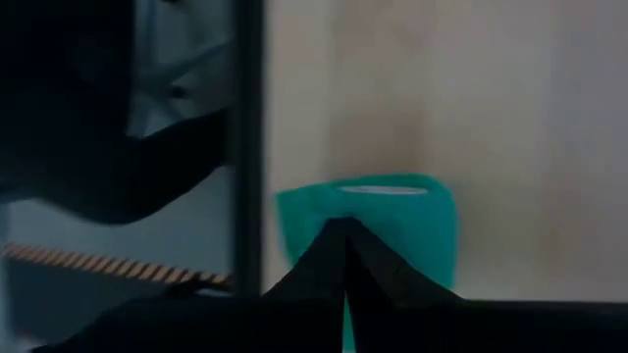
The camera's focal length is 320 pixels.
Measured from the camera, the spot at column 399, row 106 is 116 mm away.
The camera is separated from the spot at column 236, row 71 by 135 mm.
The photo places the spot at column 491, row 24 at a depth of 103 mm.
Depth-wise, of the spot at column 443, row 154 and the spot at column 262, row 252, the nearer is the spot at column 443, row 154.
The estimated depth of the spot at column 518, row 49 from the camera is 102 mm.
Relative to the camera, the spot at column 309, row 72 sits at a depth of 124 mm.
